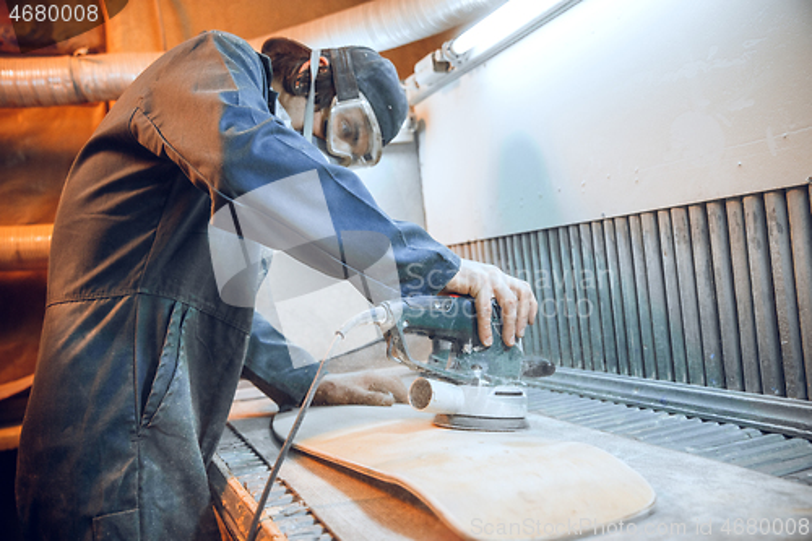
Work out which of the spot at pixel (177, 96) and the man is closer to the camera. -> spot at pixel (177, 96)
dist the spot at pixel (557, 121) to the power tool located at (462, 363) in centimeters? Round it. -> 76
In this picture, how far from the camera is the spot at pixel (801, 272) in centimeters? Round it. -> 124
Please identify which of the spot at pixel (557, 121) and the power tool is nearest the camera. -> power tool
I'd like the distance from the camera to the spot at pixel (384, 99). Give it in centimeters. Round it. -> 156
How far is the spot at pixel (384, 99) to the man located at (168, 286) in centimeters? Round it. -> 66
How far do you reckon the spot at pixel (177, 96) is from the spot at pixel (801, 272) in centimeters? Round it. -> 109
